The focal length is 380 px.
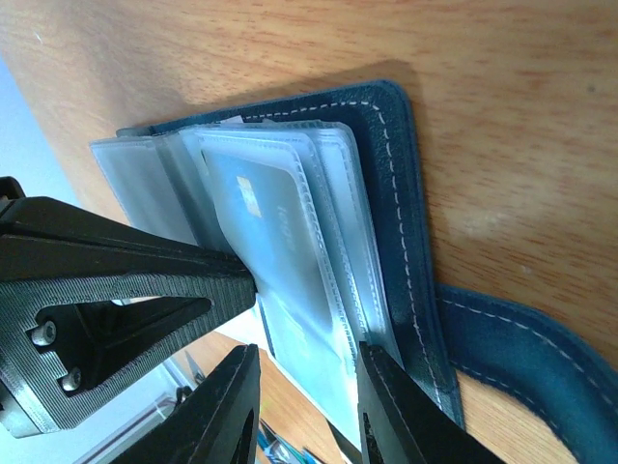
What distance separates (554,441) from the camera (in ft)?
0.24

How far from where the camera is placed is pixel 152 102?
0.459ft

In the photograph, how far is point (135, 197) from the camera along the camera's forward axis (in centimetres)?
15.4

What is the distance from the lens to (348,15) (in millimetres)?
61

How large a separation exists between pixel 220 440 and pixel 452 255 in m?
0.05

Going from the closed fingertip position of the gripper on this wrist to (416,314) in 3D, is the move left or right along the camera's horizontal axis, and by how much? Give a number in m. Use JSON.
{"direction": "right", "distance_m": 0.022}

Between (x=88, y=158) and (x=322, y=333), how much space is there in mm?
263

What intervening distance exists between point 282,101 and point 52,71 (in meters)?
0.23

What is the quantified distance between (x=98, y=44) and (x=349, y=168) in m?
0.14

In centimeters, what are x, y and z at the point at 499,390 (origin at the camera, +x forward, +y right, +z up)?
(7.7, 3.9, -3.3)

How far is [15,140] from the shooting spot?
44.4 cm

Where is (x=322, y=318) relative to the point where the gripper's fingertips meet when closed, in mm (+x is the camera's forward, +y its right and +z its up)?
(0, 3, 11)

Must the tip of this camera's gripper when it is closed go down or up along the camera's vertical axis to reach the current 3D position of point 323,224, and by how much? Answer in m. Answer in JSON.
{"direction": "up", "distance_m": 0.035}

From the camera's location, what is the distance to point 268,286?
117 mm

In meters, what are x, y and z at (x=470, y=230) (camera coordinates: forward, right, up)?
(0.064, 0.028, 0.000)

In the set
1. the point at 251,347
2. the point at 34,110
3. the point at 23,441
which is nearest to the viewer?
the point at 251,347

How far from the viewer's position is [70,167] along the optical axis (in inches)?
14.76

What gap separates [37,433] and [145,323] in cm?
4.4

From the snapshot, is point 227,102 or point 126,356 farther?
point 126,356

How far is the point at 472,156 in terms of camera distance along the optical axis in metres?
0.06

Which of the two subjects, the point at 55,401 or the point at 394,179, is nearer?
the point at 394,179

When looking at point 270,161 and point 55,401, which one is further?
point 55,401

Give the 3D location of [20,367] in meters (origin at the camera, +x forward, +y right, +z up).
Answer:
(0.105, -0.080, -0.039)

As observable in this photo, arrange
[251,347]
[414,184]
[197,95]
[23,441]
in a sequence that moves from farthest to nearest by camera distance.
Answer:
[23,441] > [197,95] > [251,347] > [414,184]

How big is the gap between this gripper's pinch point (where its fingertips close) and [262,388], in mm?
146

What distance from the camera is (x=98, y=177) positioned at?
0.29 meters

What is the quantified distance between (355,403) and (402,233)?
5.7cm
